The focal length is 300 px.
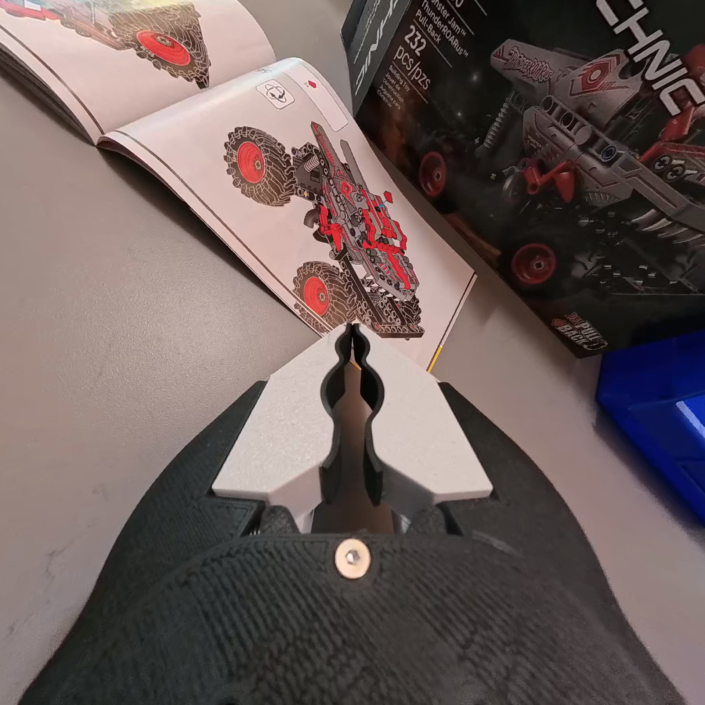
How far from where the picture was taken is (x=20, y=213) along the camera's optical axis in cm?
10.9

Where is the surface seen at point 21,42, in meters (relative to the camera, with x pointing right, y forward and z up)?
(-0.127, 0.113, 0.119)

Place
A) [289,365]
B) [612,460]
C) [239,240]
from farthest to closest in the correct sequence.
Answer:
[612,460] > [239,240] > [289,365]

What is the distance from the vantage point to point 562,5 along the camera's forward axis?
0.421 feet

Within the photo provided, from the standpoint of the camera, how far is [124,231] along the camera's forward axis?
12.4cm

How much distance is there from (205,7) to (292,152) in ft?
0.303

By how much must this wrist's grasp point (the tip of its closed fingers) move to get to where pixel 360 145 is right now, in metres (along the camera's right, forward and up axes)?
(0.005, 0.037, 0.118)

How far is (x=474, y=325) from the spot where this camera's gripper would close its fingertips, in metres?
0.103

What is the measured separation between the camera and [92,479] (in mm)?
99

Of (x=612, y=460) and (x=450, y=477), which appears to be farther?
(x=612, y=460)

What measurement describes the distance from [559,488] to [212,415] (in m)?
0.224

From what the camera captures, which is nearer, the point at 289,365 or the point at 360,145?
the point at 289,365

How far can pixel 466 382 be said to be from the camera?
0.190m

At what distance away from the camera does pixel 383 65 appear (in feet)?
0.579

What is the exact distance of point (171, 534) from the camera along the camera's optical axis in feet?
0.185

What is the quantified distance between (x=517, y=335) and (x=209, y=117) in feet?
0.771

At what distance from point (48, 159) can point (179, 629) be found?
170 millimetres

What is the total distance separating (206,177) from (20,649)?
171mm

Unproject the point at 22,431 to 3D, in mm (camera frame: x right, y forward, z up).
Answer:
(-106, 95, -26)

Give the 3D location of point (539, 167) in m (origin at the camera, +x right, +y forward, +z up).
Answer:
(0.109, 0.173, 0.108)

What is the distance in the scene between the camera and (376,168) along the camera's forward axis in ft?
0.644

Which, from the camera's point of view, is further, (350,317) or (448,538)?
(350,317)

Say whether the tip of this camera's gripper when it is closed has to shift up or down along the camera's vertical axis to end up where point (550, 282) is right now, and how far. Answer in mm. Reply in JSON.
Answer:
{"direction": "up", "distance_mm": 37}

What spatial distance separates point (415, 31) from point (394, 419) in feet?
0.677

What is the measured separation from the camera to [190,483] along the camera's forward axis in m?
0.065

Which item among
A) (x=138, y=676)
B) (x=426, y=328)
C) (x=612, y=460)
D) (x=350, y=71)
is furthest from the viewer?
(x=612, y=460)

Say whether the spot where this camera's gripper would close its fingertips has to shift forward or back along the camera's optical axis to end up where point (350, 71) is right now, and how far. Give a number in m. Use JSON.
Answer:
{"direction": "forward", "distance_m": 0.065}
